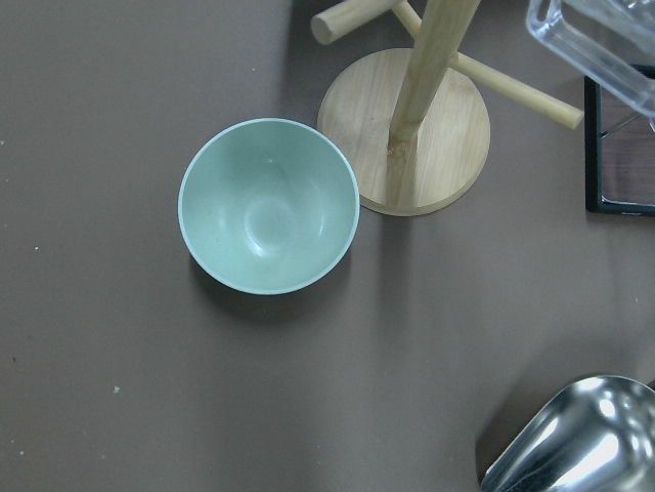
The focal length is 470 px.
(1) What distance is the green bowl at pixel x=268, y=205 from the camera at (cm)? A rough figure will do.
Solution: Maybe 40 centimetres.
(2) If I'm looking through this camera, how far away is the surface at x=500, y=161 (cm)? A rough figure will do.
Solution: I'd say 41 centimetres.
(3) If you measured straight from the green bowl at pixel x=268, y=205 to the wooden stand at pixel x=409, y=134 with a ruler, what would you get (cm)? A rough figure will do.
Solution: About 13 centimetres apart.
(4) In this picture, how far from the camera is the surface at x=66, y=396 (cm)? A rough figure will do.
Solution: Close to 38 centimetres.
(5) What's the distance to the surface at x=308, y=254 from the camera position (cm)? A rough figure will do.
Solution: Depth: 38 centimetres.
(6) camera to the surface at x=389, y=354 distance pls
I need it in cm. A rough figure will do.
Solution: I'd say 39 centimetres.
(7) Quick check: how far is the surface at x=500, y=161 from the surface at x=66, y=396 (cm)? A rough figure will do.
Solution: Roughly 41 centimetres in a straight line.
